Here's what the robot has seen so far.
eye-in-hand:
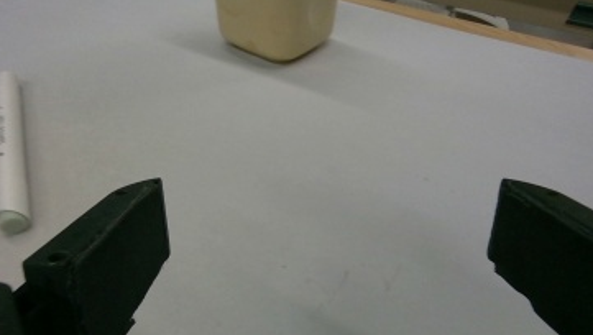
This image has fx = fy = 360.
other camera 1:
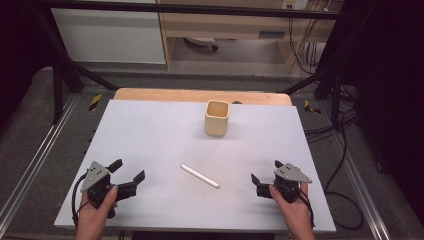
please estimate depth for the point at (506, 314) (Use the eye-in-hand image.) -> 14 cm
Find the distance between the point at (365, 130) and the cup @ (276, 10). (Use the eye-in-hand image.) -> 11 cm
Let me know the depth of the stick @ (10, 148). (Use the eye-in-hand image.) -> 19 cm
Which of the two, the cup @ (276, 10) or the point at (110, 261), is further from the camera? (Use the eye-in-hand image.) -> the cup @ (276, 10)
